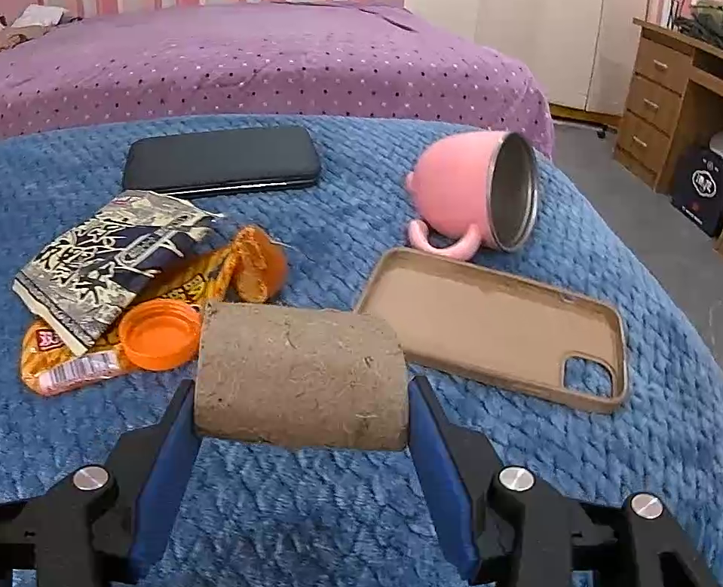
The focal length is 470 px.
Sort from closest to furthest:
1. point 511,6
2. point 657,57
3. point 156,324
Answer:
point 156,324
point 657,57
point 511,6

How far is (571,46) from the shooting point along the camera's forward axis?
217.0 cm

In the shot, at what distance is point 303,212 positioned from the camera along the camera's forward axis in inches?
12.30

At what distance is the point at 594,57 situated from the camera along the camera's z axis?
2.219 metres

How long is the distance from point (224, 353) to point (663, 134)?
2.221 metres

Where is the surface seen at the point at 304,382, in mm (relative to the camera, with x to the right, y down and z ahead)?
(-14, 22, 112)

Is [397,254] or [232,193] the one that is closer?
[397,254]

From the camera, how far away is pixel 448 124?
44.9 cm

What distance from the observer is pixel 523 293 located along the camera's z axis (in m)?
0.259

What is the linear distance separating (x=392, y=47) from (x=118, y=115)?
2.031 feet

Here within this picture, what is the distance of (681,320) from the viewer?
257 millimetres

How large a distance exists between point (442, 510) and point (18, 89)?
114.2 cm

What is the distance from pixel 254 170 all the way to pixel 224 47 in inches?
29.95

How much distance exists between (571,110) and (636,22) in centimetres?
79.4

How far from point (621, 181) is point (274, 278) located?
2064 millimetres

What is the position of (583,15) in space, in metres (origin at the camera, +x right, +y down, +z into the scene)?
(1.300, -1.514, 2.058)

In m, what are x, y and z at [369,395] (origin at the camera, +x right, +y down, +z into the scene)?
(0.002, 0.025, 0.114)

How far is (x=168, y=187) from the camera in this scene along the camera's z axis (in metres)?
0.308

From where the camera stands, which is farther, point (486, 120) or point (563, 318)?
point (486, 120)

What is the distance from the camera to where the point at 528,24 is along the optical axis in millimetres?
2079

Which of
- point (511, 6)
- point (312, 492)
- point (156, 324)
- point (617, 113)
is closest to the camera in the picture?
point (312, 492)

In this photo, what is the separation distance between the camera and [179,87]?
827mm

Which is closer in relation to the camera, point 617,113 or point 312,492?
point 312,492
